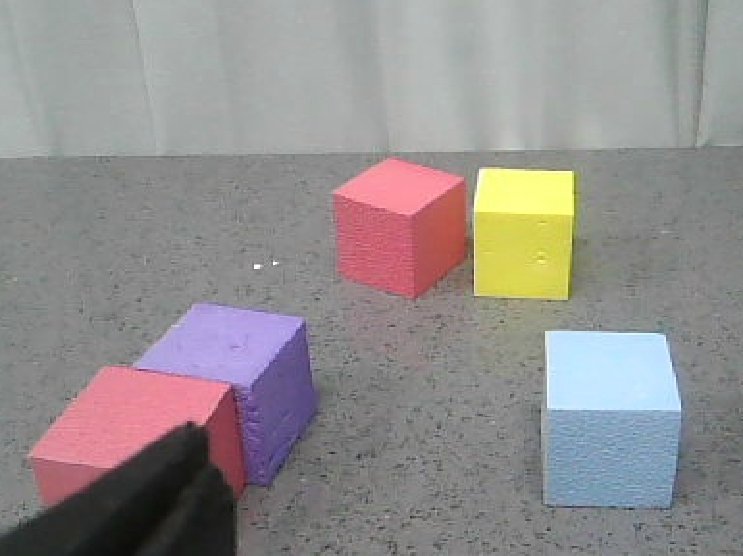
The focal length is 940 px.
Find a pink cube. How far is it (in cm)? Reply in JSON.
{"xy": [401, 214], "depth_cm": 55.9}
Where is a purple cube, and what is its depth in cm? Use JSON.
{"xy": [247, 349], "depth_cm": 44.2}
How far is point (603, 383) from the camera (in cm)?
42.5
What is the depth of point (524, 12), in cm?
72.7
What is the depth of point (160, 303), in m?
0.583
